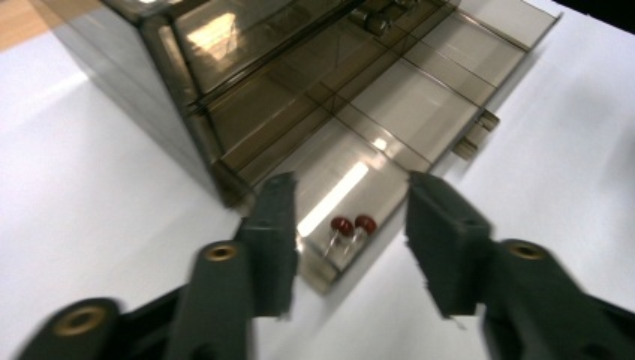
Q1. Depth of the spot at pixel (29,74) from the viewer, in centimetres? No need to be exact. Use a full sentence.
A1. The spot at pixel (29,74) lies at roughly 20 centimetres from the camera.

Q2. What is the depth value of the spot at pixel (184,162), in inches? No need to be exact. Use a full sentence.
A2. Along the camera's viewing axis, the spot at pixel (184,162) is 6 inches out.

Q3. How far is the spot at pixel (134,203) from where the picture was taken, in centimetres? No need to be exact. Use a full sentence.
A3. The z-distance from the camera to the spot at pixel (134,203) is 16 centimetres.

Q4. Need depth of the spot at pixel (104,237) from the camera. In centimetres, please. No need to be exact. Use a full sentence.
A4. From where the picture was taken, the spot at pixel (104,237) is about 15 centimetres away.

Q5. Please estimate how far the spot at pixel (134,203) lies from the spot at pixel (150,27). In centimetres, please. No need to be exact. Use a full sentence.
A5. The spot at pixel (150,27) lies at a distance from the spot at pixel (134,203) of about 11 centimetres.

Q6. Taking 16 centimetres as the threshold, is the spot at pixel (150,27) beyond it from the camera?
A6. No.

